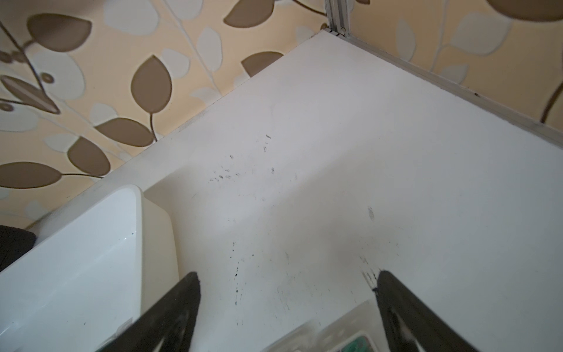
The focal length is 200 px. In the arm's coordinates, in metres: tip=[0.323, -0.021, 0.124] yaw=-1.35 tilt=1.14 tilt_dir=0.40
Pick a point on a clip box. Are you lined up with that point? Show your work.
Clip box: at (335, 332)
Spot straight below the gripper: (332, 307)
Offset right in the picture ≈ 0.000 m
Offset up in the picture ≈ -0.017 m
Picture right, in the arm's axes = (cos(yaw), sin(yaw)) = (cos(-1.35), sin(-1.35)) = (0.219, -0.976)
Picture up, in the arm's axes = (-sin(yaw), cos(yaw)) = (0.976, 0.219)
Move = offset right · picture right + offset up · picture up = 0.000 · (0.219, -0.976) + (-0.017) · (0.976, 0.219) = (-0.017, -0.004) m
Target = tip + move = (0.323, -0.021) + (-0.017, -0.004) = (0.306, -0.025) m
Length of the move = √((-0.017)² + (-0.004)²) = 0.017 m
Lined up (within 0.02 m)? 0.017 < 0.02, so yes
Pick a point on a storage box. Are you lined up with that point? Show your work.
Storage box: at (91, 244)
Spot straight below the gripper: (332, 307)
Offset right in the picture ≈ -0.326 m
Offset up in the picture ≈ 0.074 m
Picture right, in the arm's axes = (cos(yaw), sin(yaw)) = (cos(-1.35), sin(-1.35)) = (0.219, -0.976)
Picture up, in the arm's axes = (-sin(yaw), cos(yaw)) = (0.976, 0.219)
Move = offset right · picture right + offset up · picture up = -0.326 · (0.219, -0.976) + 0.074 · (0.976, 0.219) = (0.001, 0.334) m
Target = tip + move = (0.323, -0.021) + (0.001, 0.334) = (0.324, 0.313) m
Length of the move = √(0.001² + 0.334²) = 0.334 m
Lined up (within 0.02 m)? 0.334 ≥ 0.02, so no
